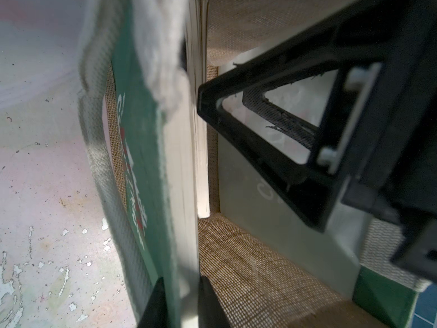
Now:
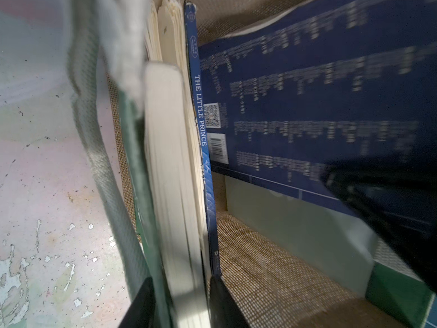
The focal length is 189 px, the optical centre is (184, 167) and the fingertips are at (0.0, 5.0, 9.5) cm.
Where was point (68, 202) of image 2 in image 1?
[61, 208]
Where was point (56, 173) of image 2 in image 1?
[48, 179]
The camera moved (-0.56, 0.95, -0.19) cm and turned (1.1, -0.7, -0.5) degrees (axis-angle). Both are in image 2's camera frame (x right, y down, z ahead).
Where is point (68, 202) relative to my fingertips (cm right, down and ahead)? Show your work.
In image 1: (61, 208)
Lens distortion: small
Without the rotation = (61, 208) rotated by (-1.1, 0.7, 0.5) degrees = (63, 210)
Shift in y = 210 - 202 = 8 px, too small to triangulate
Estimated depth ≈ 25.0 cm
Right of the camera ≈ -15.3 cm
Down from the camera ≈ 4.4 cm
Offset = (right, down, depth) - fingertips = (-15.3, 4.4, 25.0) - (0.0, 5.0, 9.5) = (-15.3, -0.6, 15.5) cm
If I closed now, would that point be between the fingertips? no
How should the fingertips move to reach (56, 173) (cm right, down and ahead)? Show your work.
In image 1: (48, 179)
Lens distortion: small
Without the rotation = (48, 179) rotated by (-1.1, 0.7, 0.5) degrees = (51, 181)
Shift in y = 181 - 173 = 8 px, too small to triangulate
Estimated depth ≈ 23.9 cm
Right of the camera = (x - centre x) * depth / focal length = (56 - 184) * 23.9 / 189 = -16.2 cm
Down from the camera = (y - centre y) * depth / focal length = (173 - 167) * 23.9 / 189 = 0.8 cm
Offset = (right, down, depth) - fingertips = (-16.2, 0.8, 23.9) - (0.0, 5.0, 9.5) = (-16.2, -4.2, 14.4) cm
If I closed now, would that point be between the fingertips? no
